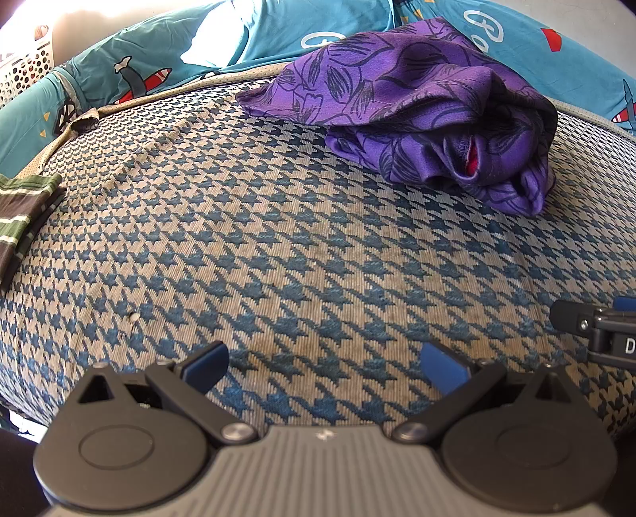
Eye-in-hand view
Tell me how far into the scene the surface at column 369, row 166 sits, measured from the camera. 25.1 cm
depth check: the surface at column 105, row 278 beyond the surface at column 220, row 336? yes
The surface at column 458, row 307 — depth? 16.8 cm
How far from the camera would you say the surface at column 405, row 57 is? 17.4 cm
